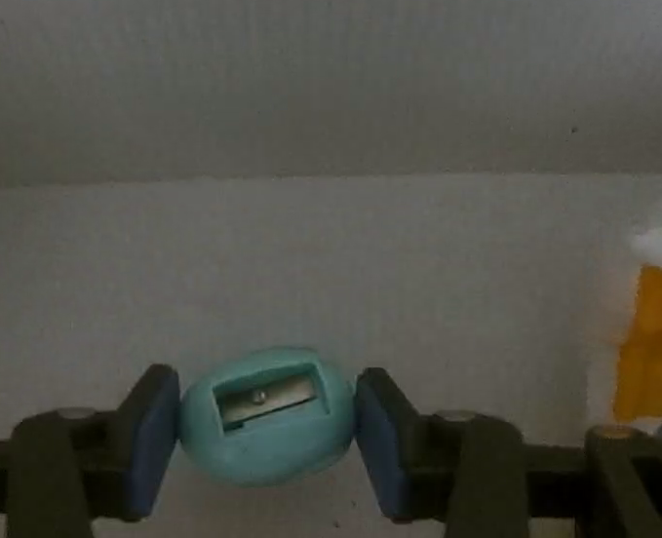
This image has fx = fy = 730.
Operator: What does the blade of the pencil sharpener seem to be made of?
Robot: The blade seems to be made of metal.
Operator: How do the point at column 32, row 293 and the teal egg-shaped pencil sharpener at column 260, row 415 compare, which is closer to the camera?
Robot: I'd say the teal egg-shaped pencil sharpener at column 260, row 415.
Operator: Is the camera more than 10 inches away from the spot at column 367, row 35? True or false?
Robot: False
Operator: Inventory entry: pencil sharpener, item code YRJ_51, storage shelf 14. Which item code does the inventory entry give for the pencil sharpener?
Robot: The item code given is YRJ_51.
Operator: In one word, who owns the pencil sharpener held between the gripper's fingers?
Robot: Unknown
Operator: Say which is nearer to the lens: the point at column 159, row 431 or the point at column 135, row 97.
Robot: The point at column 159, row 431 is nearer.
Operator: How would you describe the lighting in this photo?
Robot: Dim and rather dark
